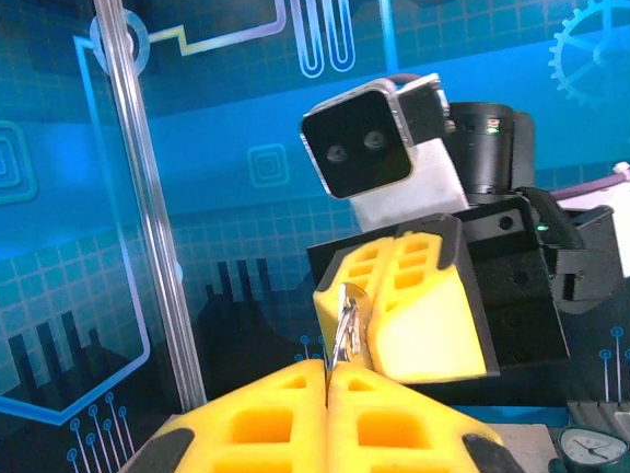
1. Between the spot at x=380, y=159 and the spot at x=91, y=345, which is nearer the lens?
That would be the spot at x=380, y=159.
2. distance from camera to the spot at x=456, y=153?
Roughly 23.9cm.
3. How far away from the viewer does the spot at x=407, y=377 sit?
About 11.5cm.
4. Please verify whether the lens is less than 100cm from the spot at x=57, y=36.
Yes
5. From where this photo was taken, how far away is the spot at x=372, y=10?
Roughly 67.2cm from the viewpoint.
